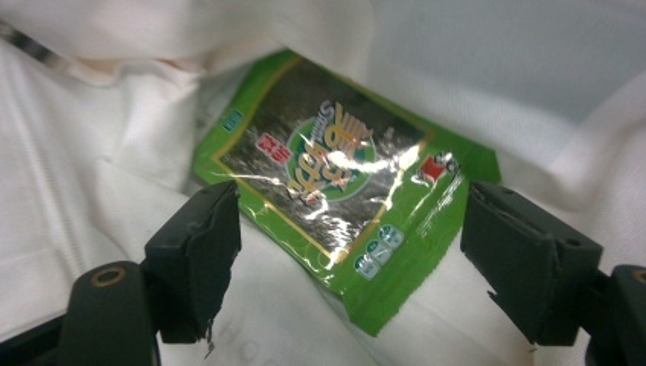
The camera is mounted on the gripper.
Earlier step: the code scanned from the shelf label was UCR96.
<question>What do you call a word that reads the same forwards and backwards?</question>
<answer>It is called a palindrome.</answer>
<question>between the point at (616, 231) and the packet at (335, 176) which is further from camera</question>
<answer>packet at (335, 176)</answer>
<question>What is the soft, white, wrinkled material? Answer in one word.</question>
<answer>Fabric</answer>
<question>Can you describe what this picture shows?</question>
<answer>A shiny green packet with a dark printed panel lies on wrinkled white fabric, with black gripper jaws on either side of it.</answer>
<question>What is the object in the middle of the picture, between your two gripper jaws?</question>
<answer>It is a shiny green packet, which looks like a snack packet.</answer>
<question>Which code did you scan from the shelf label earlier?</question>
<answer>The code scanned from the shelf label was UCR96.</answer>
